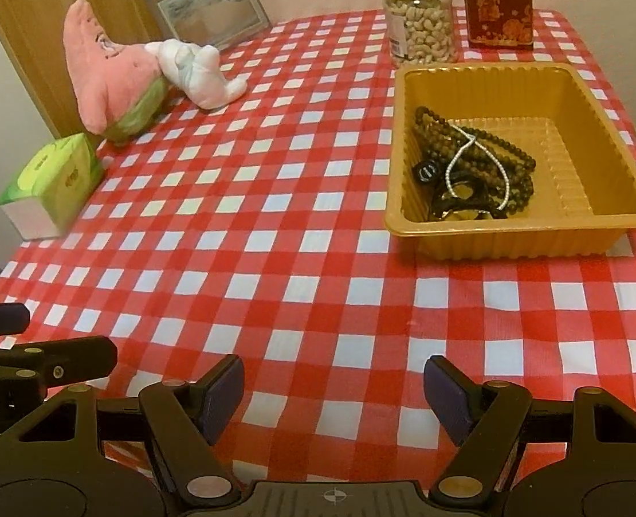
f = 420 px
Tell me how far it is between the tray at pixel column 616, row 162 and point column 628, row 416. -> 31.4 cm
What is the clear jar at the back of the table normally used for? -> It is normally used for storing food such as nuts.
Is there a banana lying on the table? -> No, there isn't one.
Out of point column 112, row 383 and point column 523, row 94, which is closer in? -> point column 112, row 383
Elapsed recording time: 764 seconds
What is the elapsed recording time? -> The elapsed recording time is 764 seconds.
For this image, is the camera closer to point column 628, row 416 or not, when compared with the tray at pixel column 616, row 162? (yes/no) -> yes
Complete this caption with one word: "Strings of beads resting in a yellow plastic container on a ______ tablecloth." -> Checkered
